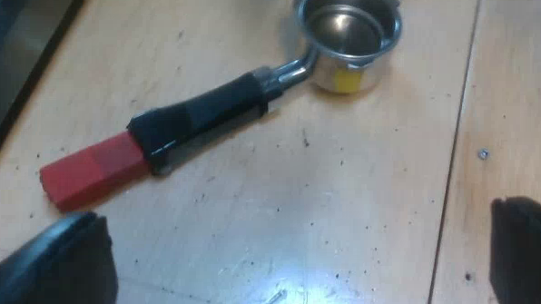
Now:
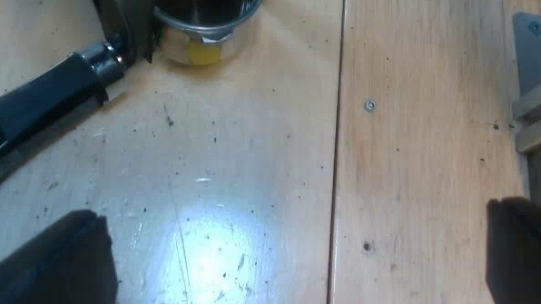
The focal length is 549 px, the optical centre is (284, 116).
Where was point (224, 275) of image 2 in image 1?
[337, 276]
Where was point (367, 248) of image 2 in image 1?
[468, 278]
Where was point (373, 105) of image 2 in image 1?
[486, 154]
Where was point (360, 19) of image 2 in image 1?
[482, 80]
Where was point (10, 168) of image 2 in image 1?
[184, 158]
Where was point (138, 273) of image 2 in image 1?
[267, 259]
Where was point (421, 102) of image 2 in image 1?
[533, 159]
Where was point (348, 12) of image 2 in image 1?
[470, 73]
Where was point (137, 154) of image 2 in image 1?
[277, 165]
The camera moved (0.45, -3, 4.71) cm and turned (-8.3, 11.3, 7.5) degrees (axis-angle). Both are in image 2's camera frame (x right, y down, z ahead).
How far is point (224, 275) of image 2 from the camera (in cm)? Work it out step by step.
In image 1: (337, 276)
Lens distortion: small
Corrected for the turn = (337, 276) rotated by (8.3, -11.3, -7.5) degrees = (243, 191)
Disparity in y = 191 - 275 = -84 px
Pixels from centre = 191 - 116 = 75 px
Depth = (focal length × move down - pixels from centre × move ahead) / disparity = (549 × (-3) - 75 × 4.71) / (-84) = (-1647 - 353.25) / (-84) = -2000.25 / (-84) = 23.8 cm
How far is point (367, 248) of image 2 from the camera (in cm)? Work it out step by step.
In image 1: (468, 278)
Lens distortion: small
Corrected for the turn = (468, 278) rotated by (8.3, -11.3, -7.5) degrees = (363, 173)
Disparity in y = 173 - 248 = -75 px
Pixels from centre = 173 - 116 = 57 px
Depth = (focal length × move down - pixels from centre × move ahead) / disparity = (549 × (-3) - 57 × 4.71) / (-75) = (-1647 - 268.47) / (-75) = -1915.47 / (-75) = 25.5 cm
